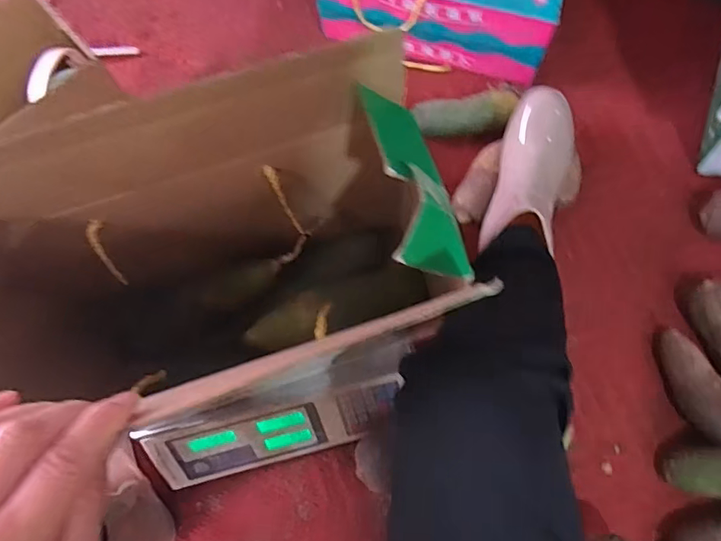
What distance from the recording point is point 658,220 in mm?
681

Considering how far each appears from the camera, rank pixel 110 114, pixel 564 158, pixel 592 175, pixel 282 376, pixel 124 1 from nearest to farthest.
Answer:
pixel 110 114, pixel 282 376, pixel 564 158, pixel 592 175, pixel 124 1

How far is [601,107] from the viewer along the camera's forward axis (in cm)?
72.4

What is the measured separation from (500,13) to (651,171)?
0.316 m

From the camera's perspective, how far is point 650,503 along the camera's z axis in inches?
23.95

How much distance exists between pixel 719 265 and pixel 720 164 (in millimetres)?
145

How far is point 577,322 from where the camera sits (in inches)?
26.61

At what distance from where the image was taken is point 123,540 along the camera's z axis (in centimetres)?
54.0

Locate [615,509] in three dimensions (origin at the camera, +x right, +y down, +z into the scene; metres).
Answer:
(0.334, 0.312, 0.616)

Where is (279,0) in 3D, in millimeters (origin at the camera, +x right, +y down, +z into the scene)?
(-127, -432, 809)

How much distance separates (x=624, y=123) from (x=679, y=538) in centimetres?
57.0

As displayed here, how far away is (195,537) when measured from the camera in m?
0.652

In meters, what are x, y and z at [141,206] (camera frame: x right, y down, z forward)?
(-0.164, -0.048, 0.393)

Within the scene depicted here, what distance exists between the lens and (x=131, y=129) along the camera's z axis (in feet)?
0.962

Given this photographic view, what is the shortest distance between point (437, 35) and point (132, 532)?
733 mm

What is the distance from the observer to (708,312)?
2.030 ft

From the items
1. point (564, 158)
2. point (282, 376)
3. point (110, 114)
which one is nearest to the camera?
point (110, 114)

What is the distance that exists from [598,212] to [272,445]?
547 millimetres

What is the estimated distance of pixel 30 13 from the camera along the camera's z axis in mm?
583

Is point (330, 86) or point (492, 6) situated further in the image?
point (492, 6)

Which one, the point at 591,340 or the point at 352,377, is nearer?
the point at 352,377

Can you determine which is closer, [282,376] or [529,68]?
[282,376]

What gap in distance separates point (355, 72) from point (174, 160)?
136 millimetres
